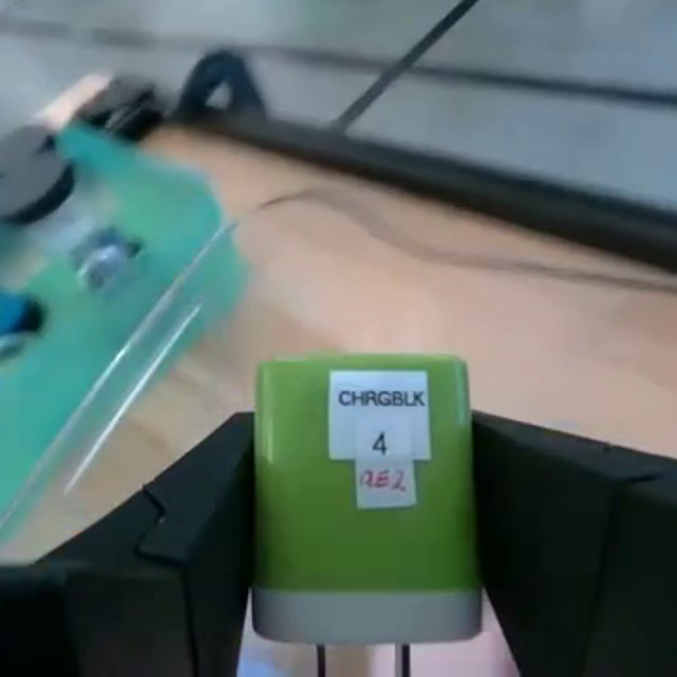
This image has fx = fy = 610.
how wide the green charger block located at (365, 506) is (centimeters)? Reply in plain English.
=> I'd say 3.0 centimetres.
I'm wondering how far the black round cap located at (27, 196) is from the green charger block located at (365, 506). I need it in centimeters. Reply in plain English.
=> Best guess: 25.8 centimetres.
